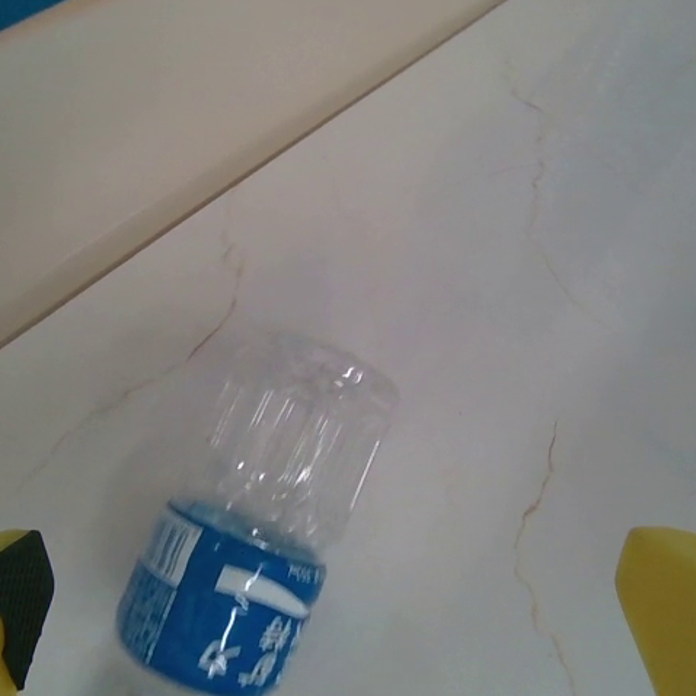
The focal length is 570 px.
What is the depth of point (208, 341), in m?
0.28
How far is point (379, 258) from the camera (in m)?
0.31
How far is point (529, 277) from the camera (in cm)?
30.3
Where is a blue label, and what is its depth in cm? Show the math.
Pixel: (271, 543)
Opposite edges: (136, 563), (297, 640)
Apparent size = √((297 - 136)² + (640 - 563)²) = 178 px
Actual size ≈ 5.9 cm
Distance from the camera = focal length × actual size / apparent size = 570 × 5.9 / 178 = 18.9 cm
